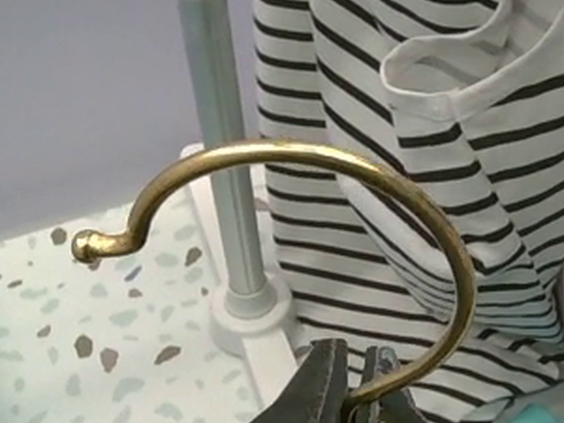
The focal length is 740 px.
[request] Tell me the distance between the camera and the spot at x=504, y=187.
(a) 0.287 meters
(b) 0.443 meters
[reply] (a)
[request] If I'm looking through this camera, how far away is the spot at x=408, y=269?
(a) 0.379 meters
(b) 0.667 meters
[reply] (a)
[request] Please identify which of the spot at x=514, y=376 and the spot at x=10, y=375 is nearest the camera.
(a) the spot at x=514, y=376
(b) the spot at x=10, y=375
[reply] (a)
[request] Estimate the camera's range to the spot at x=380, y=380.
(a) 0.081 meters
(b) 0.058 meters
(c) 0.114 meters
[reply] (c)
[request] Estimate the distance between the camera and the spot at x=376, y=111.
(a) 0.390 meters
(b) 0.189 meters
(c) 0.807 meters
[reply] (a)
[request] Distance of the spot at x=348, y=267 from the lens?
(a) 0.792 meters
(b) 1.207 meters
(c) 0.519 meters
[reply] (c)
